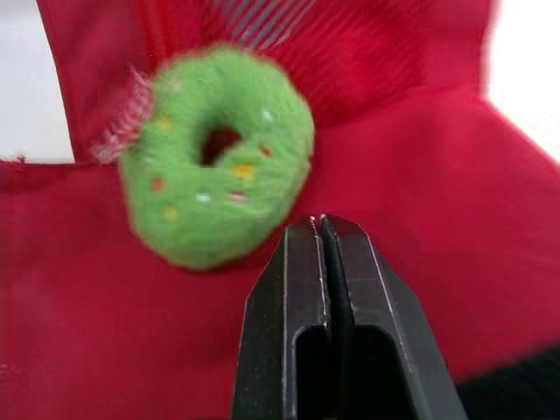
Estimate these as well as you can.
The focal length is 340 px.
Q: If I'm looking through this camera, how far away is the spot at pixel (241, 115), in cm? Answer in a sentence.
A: In camera coordinates, the spot at pixel (241, 115) has a depth of 10.2 cm.
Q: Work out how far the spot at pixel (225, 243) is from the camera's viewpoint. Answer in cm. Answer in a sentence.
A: In camera coordinates, the spot at pixel (225, 243) has a depth of 9.1 cm.
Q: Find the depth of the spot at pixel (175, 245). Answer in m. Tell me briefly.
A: The spot at pixel (175, 245) sits 0.091 m from the camera.
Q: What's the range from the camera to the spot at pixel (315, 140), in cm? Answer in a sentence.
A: The distance from the camera to the spot at pixel (315, 140) is 11.8 cm.
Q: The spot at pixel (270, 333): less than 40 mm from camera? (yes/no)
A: No
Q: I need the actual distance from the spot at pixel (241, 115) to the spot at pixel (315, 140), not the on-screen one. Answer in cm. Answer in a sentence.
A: Taking depth into account, the spot at pixel (241, 115) and the spot at pixel (315, 140) are 2.8 cm apart.
